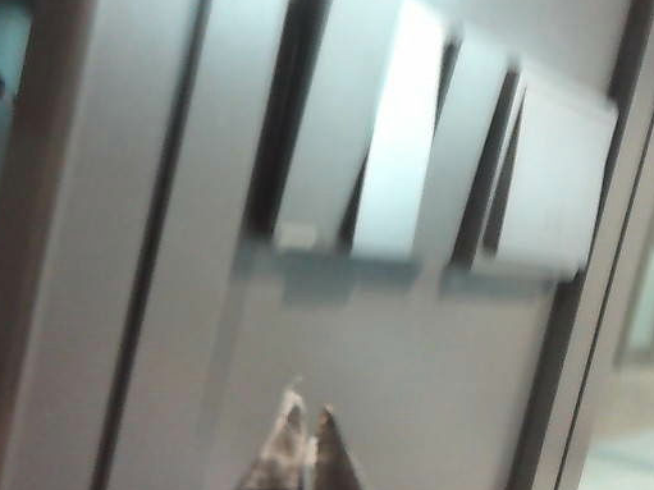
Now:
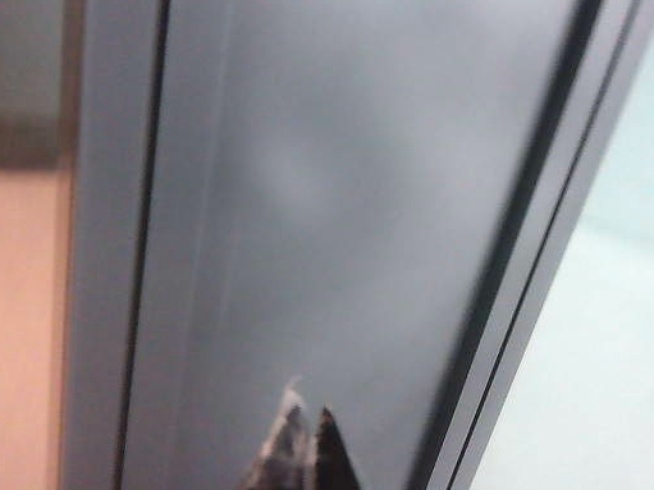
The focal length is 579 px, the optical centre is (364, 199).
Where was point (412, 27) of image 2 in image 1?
out of view
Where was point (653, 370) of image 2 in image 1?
out of view
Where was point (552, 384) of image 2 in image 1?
out of view
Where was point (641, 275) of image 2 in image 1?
out of view
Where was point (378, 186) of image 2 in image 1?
out of view
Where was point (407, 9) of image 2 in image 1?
out of view
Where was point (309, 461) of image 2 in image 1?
on the gripper
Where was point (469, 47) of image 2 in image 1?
out of view
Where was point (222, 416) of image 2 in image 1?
out of view
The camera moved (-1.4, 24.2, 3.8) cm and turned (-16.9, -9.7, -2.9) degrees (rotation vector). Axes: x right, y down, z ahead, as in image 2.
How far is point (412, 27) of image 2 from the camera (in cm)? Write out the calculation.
Same point in image 1: out of view, so can't triangulate
Depth: about 26.8 cm
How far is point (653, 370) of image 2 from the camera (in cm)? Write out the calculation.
Same point in image 1: out of view, so can't triangulate
Depth: about 63.0 cm
